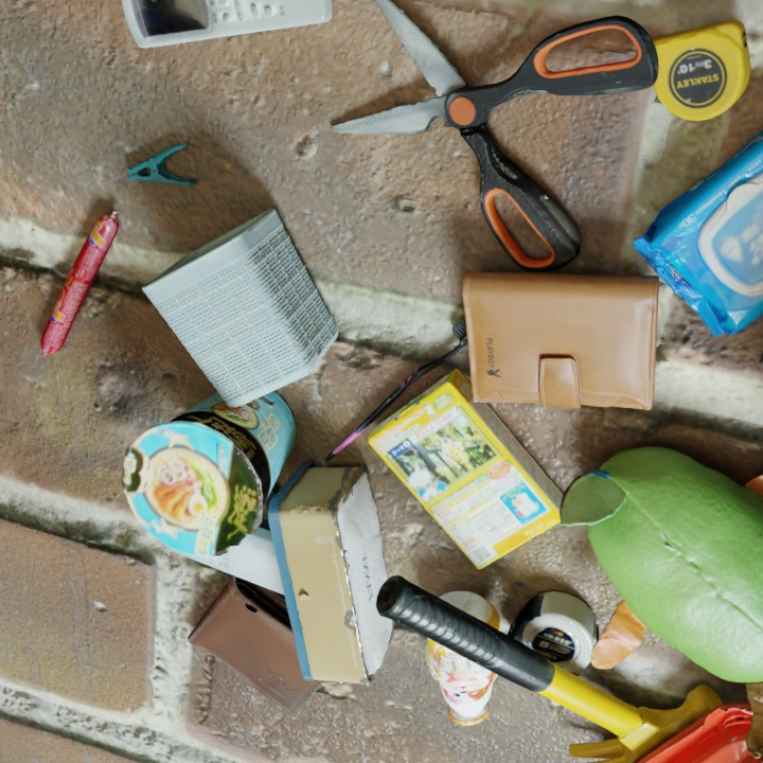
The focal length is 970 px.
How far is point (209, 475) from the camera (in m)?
0.70
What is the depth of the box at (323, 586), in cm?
78.6
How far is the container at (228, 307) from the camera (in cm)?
71.6
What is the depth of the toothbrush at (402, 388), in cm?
75.0
